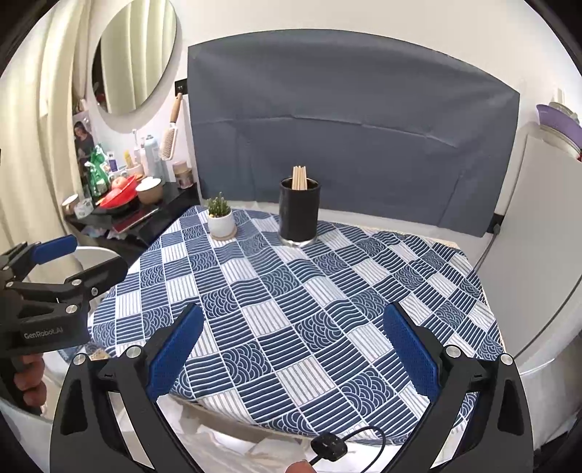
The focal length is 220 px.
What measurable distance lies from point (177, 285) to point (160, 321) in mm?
106

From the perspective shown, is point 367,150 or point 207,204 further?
point 207,204

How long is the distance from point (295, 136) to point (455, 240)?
0.72 m

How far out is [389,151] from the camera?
603mm

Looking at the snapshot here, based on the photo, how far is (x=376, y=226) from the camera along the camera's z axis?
0.77 m

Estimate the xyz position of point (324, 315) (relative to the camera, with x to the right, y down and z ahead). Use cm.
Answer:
(6.8, 14.7, 43.1)

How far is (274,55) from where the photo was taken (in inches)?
19.47

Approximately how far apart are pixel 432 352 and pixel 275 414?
30.9 centimetres

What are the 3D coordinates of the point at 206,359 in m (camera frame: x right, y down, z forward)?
(-0.150, 0.208, 0.339)

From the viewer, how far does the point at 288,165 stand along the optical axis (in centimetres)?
70.7

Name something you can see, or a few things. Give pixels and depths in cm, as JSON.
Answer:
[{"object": "black cylindrical holder", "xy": [299, 214], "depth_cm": 56.5}, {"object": "small potted cactus", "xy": [220, 217], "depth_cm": 60.8}]

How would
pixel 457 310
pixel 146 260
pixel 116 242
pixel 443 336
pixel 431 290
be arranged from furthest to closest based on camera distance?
1. pixel 116 242
2. pixel 146 260
3. pixel 431 290
4. pixel 457 310
5. pixel 443 336

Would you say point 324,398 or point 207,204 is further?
point 207,204

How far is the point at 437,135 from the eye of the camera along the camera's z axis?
1.721ft

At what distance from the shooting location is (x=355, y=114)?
56.3 centimetres

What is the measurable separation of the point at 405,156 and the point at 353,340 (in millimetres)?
557

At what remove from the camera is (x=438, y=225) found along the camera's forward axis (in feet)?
2.30

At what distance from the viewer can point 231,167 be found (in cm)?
75.2
